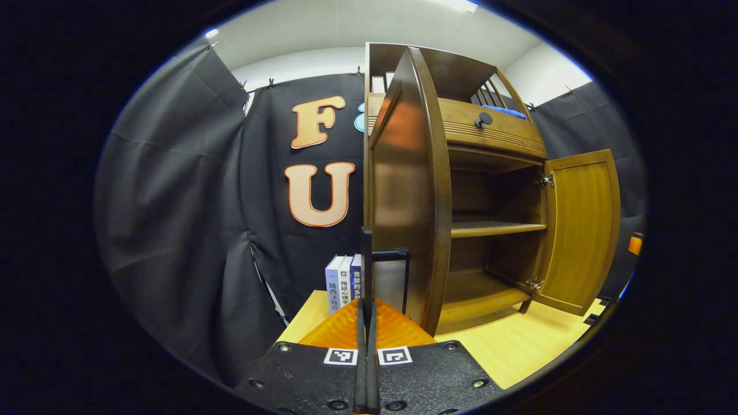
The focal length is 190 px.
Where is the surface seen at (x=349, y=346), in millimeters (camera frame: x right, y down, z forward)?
(-10, 81, 72)

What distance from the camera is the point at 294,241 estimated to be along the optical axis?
0.83 meters

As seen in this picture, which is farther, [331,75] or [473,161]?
[331,75]

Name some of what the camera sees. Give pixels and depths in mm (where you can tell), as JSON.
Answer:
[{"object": "shoe cabinet", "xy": [489, 150], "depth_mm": 364}, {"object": "round dark knob", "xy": [483, 120], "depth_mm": 319}, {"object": "pale wooden floor", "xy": [519, 346]}]

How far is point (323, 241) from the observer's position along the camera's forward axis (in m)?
0.83

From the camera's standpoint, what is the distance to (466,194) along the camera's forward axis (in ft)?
2.24

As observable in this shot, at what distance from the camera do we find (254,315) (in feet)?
2.02

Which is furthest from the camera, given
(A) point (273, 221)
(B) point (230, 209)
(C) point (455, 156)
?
(A) point (273, 221)

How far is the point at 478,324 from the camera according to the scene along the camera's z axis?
0.43 meters

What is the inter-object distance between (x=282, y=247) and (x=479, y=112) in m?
1.02

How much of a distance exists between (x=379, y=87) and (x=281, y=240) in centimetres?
86.1

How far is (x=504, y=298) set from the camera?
1.421 feet

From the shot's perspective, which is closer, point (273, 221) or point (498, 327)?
point (498, 327)

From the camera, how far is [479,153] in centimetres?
37.2

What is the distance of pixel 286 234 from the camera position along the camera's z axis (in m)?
0.83

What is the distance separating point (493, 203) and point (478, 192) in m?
0.09

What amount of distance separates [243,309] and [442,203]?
0.91m

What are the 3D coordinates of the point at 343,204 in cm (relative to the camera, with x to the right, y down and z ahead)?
(-10.9, -2.9, 80.0)
